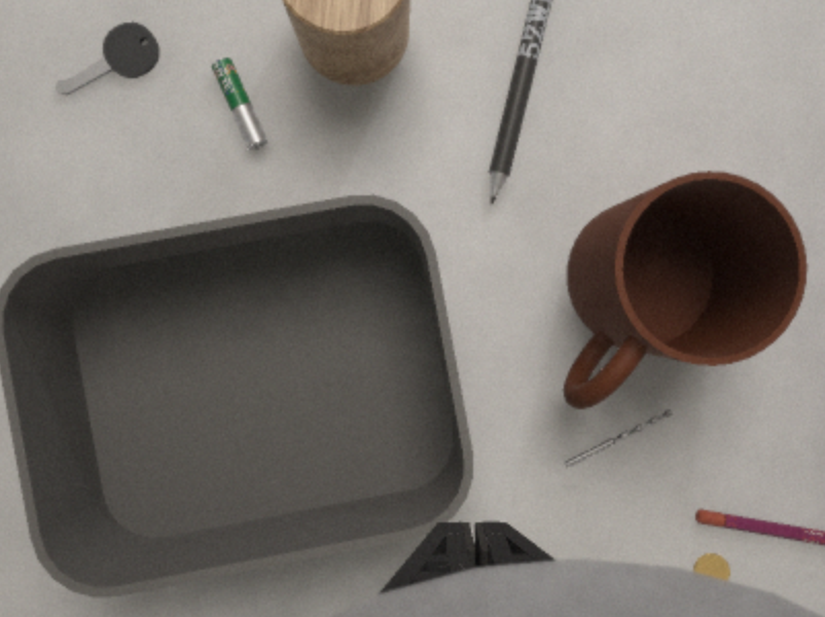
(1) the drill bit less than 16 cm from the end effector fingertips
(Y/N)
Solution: N
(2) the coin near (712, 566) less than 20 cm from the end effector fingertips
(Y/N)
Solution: N
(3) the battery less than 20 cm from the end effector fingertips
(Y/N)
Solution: N
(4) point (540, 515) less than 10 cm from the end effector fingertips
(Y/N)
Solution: N
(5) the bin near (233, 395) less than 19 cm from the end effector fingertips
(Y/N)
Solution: N
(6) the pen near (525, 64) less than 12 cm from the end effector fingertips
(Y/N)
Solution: N
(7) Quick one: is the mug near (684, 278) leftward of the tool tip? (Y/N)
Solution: N
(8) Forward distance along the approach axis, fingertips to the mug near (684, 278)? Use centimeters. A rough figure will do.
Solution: Approximately 24 cm
